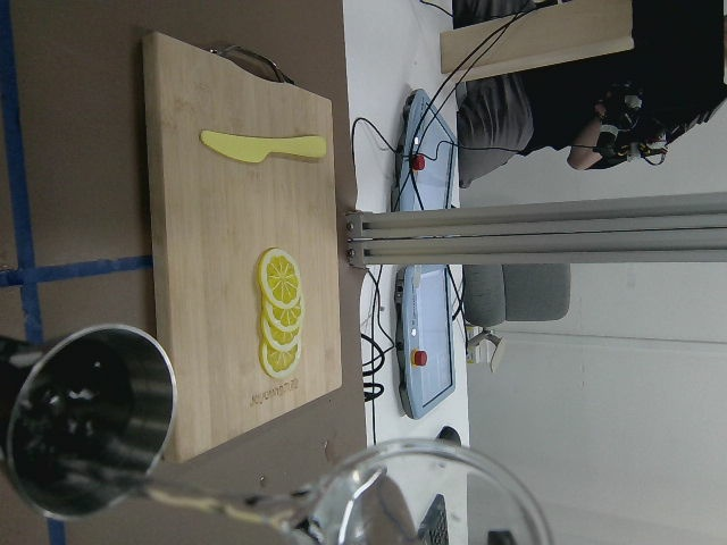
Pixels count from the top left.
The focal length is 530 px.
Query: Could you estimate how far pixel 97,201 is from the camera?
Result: I'd say 367 mm.
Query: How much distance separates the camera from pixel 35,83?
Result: It's 332 mm away.
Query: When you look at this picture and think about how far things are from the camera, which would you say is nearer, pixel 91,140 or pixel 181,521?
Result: Should be pixel 91,140.
